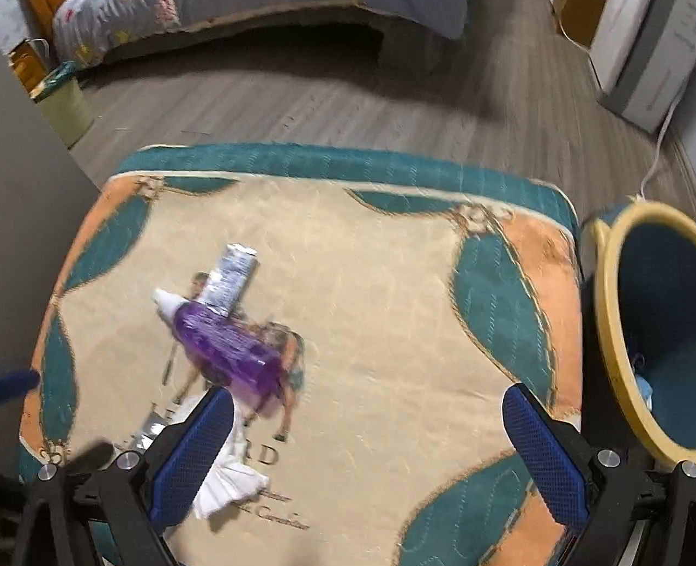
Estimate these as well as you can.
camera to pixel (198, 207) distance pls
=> Close to 11.5in.
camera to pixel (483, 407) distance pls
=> Close to 7.6in.
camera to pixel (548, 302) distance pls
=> Close to 8.6in.
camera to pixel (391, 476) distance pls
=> Close to 7.3in.
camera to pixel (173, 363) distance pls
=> Close to 9.2in.
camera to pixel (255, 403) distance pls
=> Close to 8.5in.
